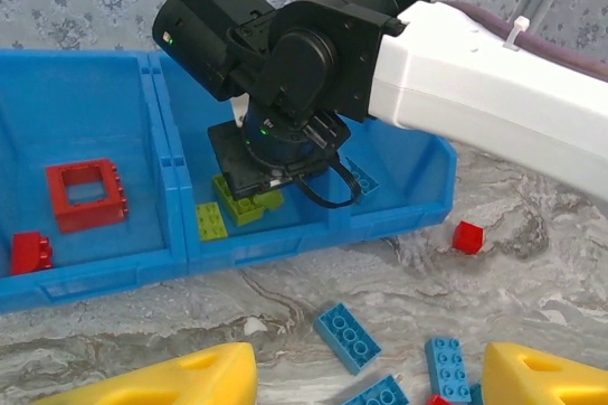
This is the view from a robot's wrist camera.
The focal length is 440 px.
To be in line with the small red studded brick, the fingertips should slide 29 cm left.
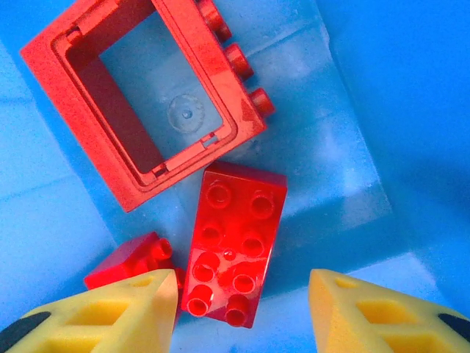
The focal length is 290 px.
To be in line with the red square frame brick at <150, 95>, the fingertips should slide 4 cm left.
